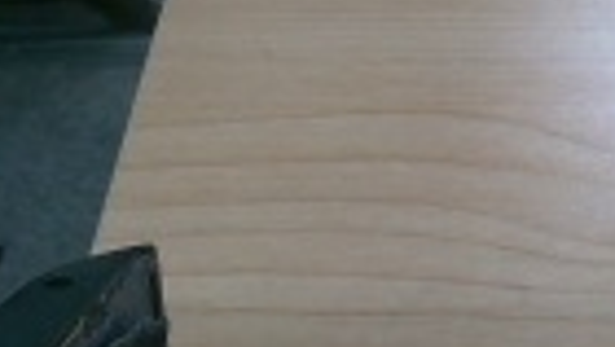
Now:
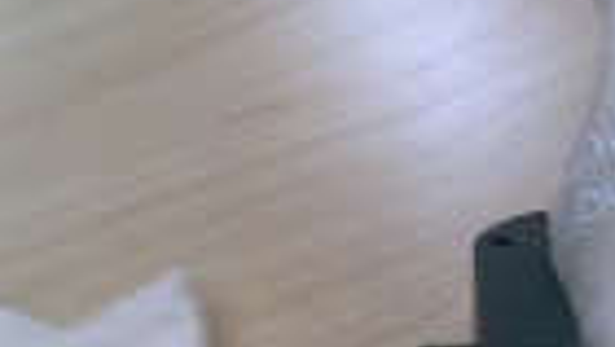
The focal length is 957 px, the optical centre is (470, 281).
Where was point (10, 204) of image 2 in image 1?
out of view
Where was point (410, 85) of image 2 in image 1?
out of view
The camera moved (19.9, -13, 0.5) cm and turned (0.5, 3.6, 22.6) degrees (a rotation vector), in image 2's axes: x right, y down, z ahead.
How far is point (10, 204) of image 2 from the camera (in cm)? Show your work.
Same point in image 1: out of view, so can't triangulate
Depth by eye ~ 26.2 cm
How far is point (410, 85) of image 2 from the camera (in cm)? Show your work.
Same point in image 1: out of view, so can't triangulate
Depth by eye ~ 26.1 cm
